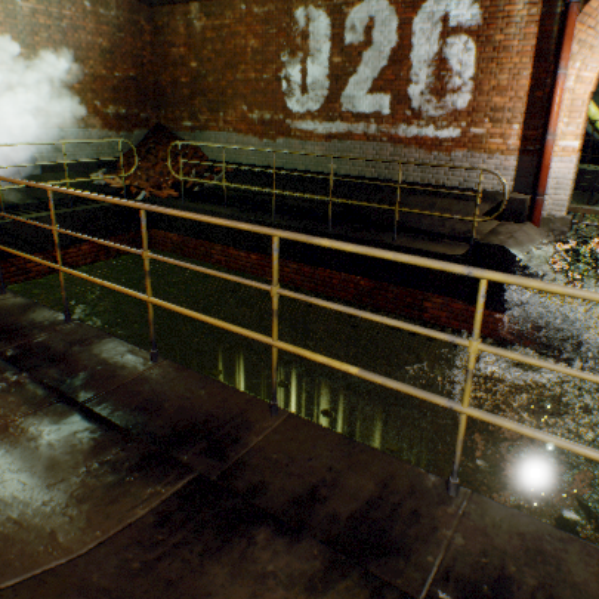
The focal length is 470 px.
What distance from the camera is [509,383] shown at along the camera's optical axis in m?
7.30

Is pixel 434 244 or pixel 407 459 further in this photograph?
pixel 407 459

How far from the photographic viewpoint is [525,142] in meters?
8.05

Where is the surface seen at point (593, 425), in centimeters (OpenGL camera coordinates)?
(432, -181, -696)

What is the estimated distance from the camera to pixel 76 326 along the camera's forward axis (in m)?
4.61

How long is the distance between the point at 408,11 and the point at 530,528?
893 centimetres

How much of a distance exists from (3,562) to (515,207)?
814cm

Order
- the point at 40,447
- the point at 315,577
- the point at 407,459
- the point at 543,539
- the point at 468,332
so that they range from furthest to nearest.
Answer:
1. the point at 407,459
2. the point at 468,332
3. the point at 40,447
4. the point at 543,539
5. the point at 315,577

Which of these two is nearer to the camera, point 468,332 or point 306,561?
point 306,561

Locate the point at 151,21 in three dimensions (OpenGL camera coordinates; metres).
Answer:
(-3.91, 7.40, -12.13)

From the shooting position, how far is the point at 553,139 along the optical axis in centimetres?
757

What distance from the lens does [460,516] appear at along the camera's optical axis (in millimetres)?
2576

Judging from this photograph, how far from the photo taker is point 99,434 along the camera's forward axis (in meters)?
2.98

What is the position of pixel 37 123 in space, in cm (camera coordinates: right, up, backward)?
(-589, 400, -1057)

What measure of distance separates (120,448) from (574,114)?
8340 millimetres

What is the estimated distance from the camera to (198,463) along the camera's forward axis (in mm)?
2923

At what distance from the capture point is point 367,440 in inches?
365

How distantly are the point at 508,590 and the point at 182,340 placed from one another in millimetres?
10195

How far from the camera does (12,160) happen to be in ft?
33.7

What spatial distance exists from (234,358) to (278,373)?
124 cm

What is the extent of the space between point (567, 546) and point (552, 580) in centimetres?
24

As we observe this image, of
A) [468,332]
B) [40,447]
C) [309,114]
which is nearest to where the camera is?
[40,447]

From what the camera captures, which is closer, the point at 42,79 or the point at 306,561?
the point at 306,561
